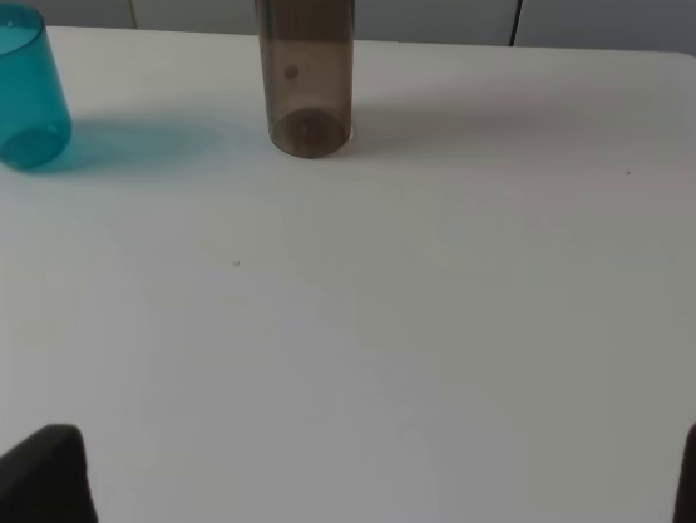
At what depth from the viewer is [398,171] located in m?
0.547

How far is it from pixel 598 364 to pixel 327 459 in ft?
0.544

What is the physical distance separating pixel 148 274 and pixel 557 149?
307 mm

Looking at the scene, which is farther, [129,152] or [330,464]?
[129,152]

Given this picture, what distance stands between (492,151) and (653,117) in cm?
13.9

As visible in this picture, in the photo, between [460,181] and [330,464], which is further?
[460,181]

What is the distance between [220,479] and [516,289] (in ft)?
0.692

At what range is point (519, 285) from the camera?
0.477m

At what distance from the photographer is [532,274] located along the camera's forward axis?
0.483 metres

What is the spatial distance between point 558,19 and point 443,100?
215mm

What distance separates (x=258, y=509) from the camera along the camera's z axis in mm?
377

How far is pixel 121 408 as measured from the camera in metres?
0.411

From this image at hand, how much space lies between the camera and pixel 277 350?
1.438 ft

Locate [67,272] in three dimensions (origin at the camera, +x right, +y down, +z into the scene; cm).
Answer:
(-17.1, 0.7, 47.3)

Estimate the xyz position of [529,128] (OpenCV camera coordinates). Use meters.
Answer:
(0.139, -0.102, 0.584)

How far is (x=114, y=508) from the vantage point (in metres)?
0.375

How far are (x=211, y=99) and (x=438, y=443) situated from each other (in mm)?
330

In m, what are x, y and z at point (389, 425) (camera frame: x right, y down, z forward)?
(0.022, 0.088, 0.408)

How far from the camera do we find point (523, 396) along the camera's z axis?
0.423m

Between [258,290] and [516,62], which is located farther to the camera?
[516,62]

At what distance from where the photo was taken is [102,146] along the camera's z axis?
21.71 inches
